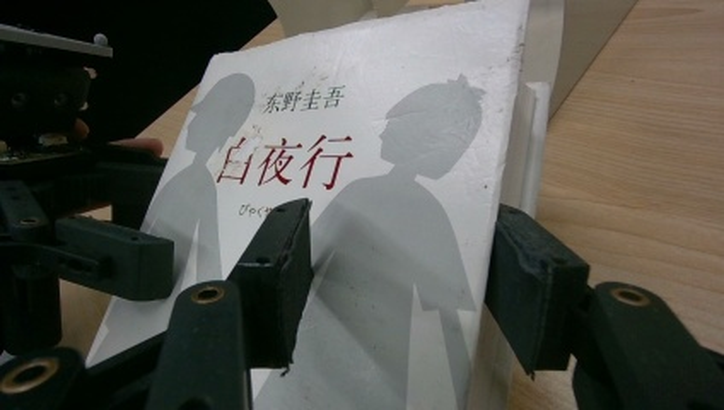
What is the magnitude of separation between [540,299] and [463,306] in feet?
0.057

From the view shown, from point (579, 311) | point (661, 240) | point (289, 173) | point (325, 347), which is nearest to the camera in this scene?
point (579, 311)

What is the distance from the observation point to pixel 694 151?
159mm

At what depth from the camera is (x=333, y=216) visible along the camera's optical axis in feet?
0.332

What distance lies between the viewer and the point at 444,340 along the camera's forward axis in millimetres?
78

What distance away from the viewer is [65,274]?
13.0 cm

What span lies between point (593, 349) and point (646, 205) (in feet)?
0.411

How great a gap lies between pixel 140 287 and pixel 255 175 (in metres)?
0.056

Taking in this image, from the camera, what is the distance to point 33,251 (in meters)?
0.129

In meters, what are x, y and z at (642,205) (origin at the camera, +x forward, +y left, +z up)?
(0.155, -0.118, -0.001)

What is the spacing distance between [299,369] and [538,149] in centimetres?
8.8

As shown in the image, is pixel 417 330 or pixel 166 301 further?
pixel 166 301

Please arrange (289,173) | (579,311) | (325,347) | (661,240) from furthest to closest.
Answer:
(661,240), (289,173), (325,347), (579,311)

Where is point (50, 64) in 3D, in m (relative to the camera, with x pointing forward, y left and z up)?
(0.175, 0.147, 0.067)

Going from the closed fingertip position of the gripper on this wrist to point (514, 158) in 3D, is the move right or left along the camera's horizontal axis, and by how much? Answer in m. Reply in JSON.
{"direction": "right", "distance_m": 0.032}

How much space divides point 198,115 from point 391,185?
0.120m

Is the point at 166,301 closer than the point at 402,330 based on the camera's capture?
No

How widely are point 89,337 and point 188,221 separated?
187 mm

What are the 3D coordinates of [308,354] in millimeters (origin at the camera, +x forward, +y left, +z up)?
(89, 13, -36)

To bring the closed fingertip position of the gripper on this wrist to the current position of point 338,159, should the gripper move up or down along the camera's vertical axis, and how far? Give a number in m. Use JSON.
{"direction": "up", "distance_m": 0.020}

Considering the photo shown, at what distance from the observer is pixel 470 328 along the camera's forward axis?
0.077 m

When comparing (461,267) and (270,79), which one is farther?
(270,79)

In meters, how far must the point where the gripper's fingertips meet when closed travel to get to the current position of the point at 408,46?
0.055

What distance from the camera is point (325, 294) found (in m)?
0.093

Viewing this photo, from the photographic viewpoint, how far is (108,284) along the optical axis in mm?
130

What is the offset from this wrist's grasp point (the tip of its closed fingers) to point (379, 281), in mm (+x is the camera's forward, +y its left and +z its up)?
(-25, 4, -11)

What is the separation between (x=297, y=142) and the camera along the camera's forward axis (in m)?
0.125
